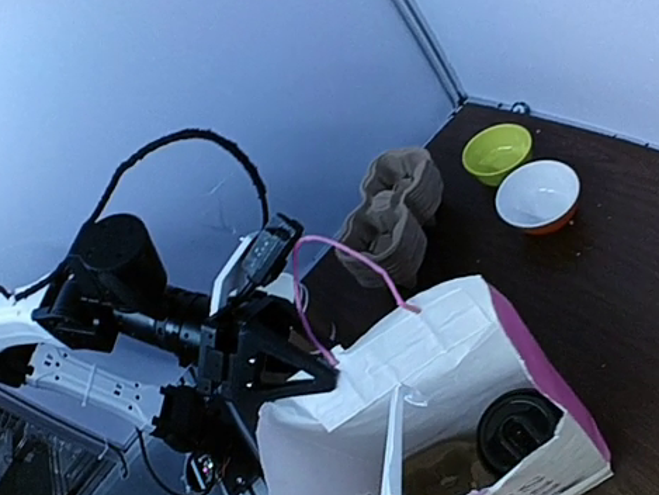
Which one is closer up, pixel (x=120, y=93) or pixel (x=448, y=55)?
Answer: pixel (x=120, y=93)
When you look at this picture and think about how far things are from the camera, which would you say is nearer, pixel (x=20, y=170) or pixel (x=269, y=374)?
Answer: pixel (x=269, y=374)
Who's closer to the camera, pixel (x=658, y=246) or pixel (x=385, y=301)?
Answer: pixel (x=658, y=246)
